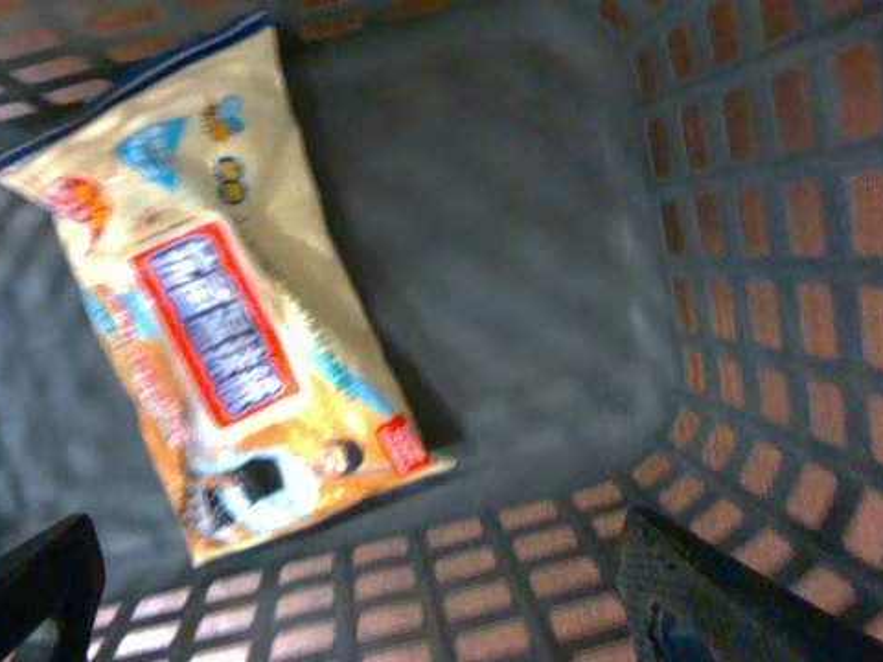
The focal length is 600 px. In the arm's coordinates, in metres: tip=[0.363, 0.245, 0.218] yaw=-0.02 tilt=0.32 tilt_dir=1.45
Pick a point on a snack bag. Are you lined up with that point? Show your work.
Snack bag: at (225, 350)
Spot straight below the gripper: (348, 354)
Error right in the image ≈ -0.053 m
Error up in the image ≈ 0.002 m
Image right, in the arm's axes = (cos(yaw), sin(yaw)) = (cos(-0.02), sin(-0.02)) = (1.000, -0.020)
Image up, in the arm's axes = (-sin(yaw), cos(yaw)) = (0.020, 1.000)
Move = error right · image right + error up · image up = -0.053 · (1.000, -0.020) + 0.002 · (0.020, 1.000) = (-0.053, 0.003) m
New position = tip + move = (0.363, 0.245) + (-0.053, 0.003) = (0.310, 0.248) m
Length of the move = √((-0.053)² + 0.003²) = 0.053 m
Lined up (within 0.02 m)? 0.053 ≥ 0.02, so no
